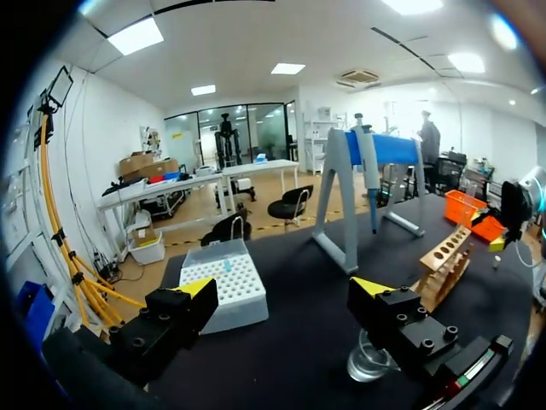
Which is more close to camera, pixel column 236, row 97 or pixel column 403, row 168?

Pixel column 403, row 168

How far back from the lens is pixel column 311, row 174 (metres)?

4.72 meters

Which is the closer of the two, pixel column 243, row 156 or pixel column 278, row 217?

Pixel column 278, row 217

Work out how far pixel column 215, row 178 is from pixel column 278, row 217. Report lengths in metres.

0.71 meters

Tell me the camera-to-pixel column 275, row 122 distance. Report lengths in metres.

5.52 meters

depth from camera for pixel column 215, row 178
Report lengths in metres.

1.60 meters

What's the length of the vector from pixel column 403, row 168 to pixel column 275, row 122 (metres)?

5.89 meters

